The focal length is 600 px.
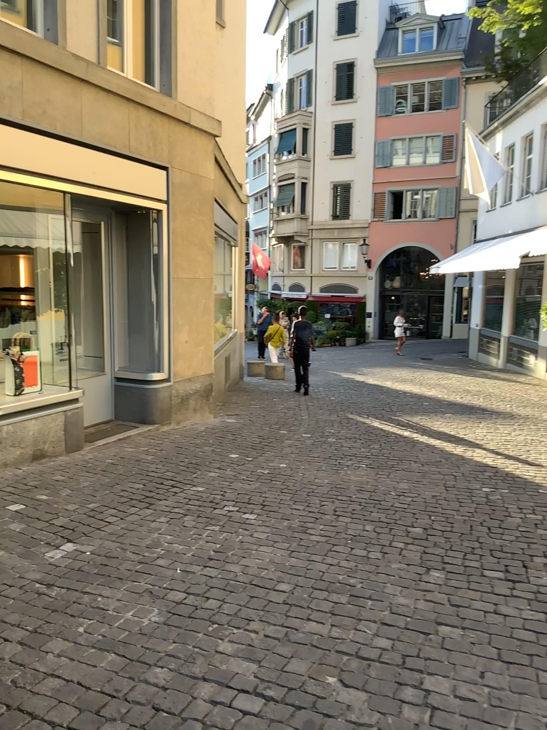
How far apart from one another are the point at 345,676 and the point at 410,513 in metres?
2.01

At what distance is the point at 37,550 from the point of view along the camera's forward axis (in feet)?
11.1

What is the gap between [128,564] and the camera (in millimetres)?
3223

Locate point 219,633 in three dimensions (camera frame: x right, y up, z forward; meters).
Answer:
(-0.22, -1.17, 2.56)

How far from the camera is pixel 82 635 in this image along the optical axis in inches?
99.1

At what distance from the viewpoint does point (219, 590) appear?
295 cm

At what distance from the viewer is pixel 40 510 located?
4004mm

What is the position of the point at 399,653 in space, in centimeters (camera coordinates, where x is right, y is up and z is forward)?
(51, -119, 243)

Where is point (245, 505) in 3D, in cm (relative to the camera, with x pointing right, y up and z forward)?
(-19, -104, 427)

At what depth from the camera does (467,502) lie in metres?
4.42

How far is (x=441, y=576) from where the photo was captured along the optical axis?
10.4 ft

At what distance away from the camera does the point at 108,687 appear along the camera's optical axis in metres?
2.19

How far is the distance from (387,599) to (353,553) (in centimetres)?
56

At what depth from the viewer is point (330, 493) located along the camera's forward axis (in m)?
4.59
